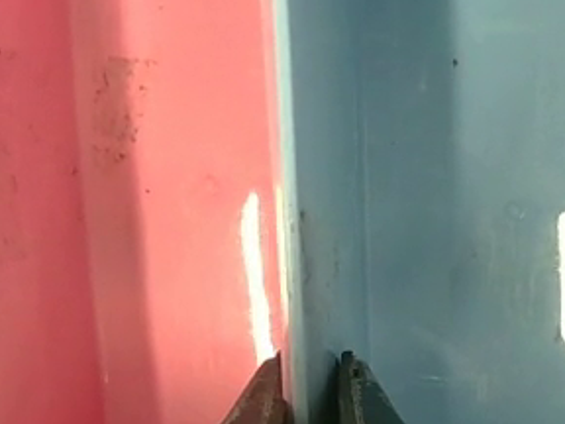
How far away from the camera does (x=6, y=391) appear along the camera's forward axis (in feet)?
0.544

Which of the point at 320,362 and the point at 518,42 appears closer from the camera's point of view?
the point at 320,362

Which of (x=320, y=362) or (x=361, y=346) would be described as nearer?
(x=320, y=362)

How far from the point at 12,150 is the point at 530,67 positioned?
0.115 meters

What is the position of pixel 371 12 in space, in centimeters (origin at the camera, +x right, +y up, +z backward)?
(2.0, 4.4, -17.2)

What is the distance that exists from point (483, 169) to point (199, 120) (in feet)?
0.221

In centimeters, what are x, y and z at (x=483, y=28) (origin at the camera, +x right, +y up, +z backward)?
(4.4, 4.0, -16.9)

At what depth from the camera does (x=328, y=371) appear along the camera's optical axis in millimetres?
133

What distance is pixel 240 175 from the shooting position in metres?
0.183

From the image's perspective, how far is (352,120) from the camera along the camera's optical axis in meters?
0.167

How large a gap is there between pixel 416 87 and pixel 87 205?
86mm

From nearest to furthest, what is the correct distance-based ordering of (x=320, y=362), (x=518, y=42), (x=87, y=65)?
(x=320, y=362)
(x=518, y=42)
(x=87, y=65)

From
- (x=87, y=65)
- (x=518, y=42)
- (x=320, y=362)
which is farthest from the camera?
(x=87, y=65)

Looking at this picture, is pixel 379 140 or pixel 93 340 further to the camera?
pixel 93 340

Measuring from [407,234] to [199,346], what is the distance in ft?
0.193

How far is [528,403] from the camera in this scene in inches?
7.00

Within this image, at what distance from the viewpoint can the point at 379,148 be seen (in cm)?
17.4

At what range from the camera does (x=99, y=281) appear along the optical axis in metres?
0.195

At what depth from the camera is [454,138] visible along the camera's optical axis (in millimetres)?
173

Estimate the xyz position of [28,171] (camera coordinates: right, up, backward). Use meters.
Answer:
(-0.057, 0.009, -0.178)

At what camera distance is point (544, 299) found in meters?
0.174

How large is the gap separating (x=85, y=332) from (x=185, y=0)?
0.084 m
